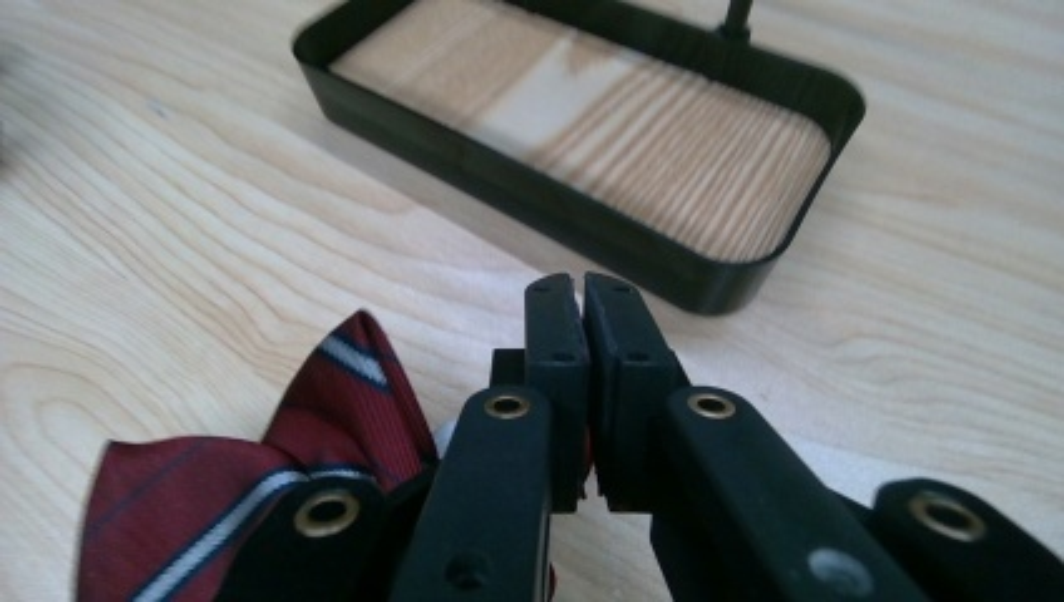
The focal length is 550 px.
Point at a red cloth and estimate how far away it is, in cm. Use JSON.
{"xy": [186, 490], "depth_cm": 14.1}
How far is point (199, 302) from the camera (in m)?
0.188
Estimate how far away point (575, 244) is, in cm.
18.6
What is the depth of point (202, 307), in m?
0.186
